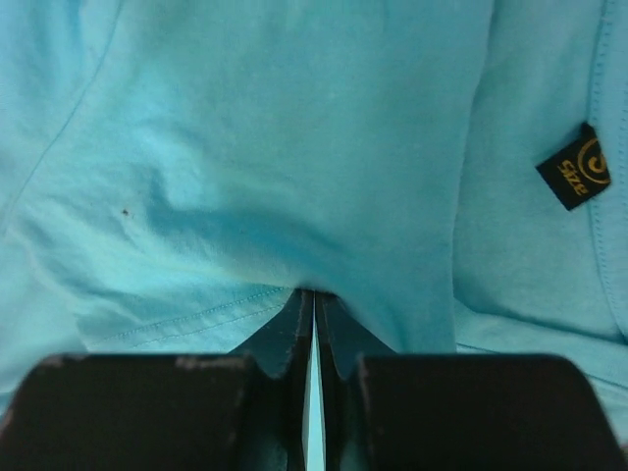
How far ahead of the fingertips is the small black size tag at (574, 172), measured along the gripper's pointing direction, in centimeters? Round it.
1 centimeter

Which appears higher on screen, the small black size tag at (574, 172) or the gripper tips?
the small black size tag at (574, 172)

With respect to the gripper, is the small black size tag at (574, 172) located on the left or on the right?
right

